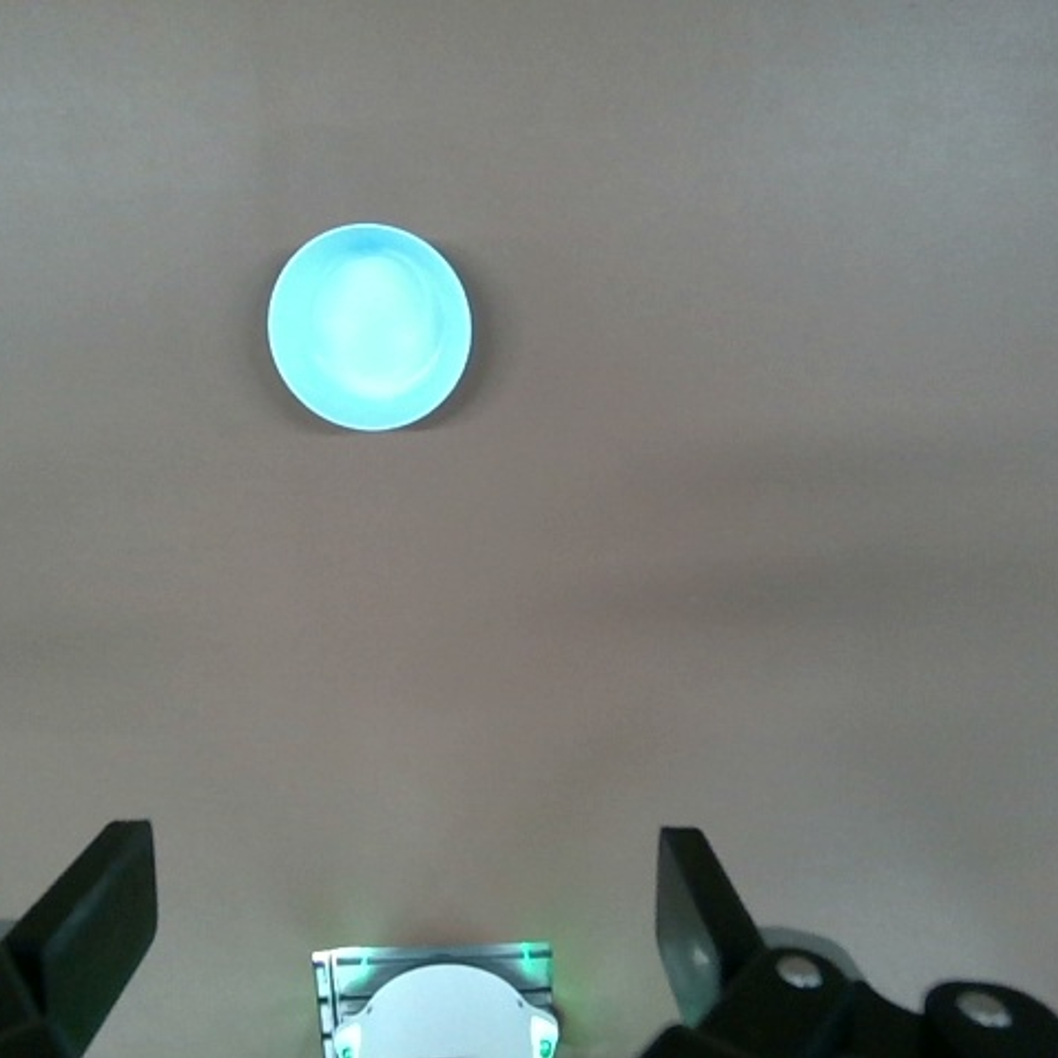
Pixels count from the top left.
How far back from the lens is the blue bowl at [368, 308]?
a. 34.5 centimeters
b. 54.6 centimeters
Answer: b.
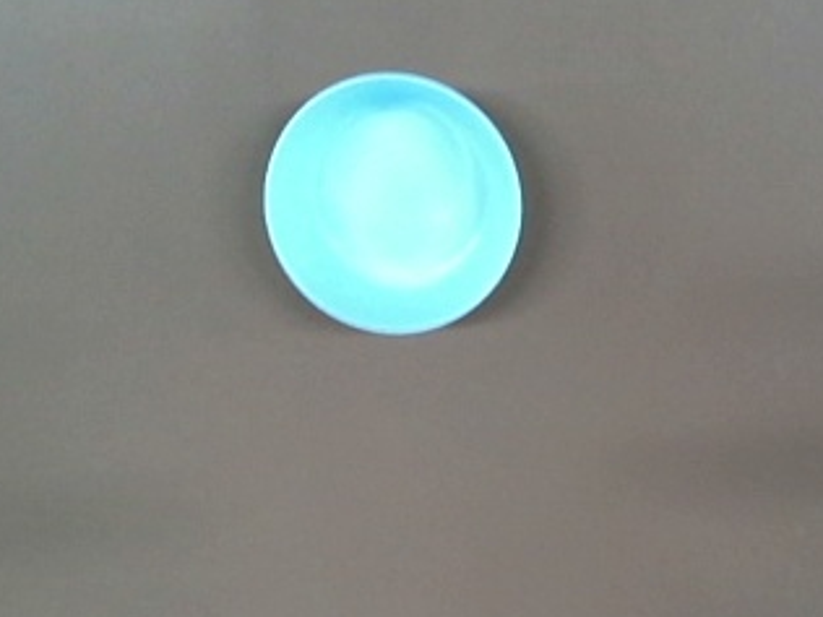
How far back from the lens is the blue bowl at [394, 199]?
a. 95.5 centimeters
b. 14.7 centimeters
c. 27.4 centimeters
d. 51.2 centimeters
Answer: d.
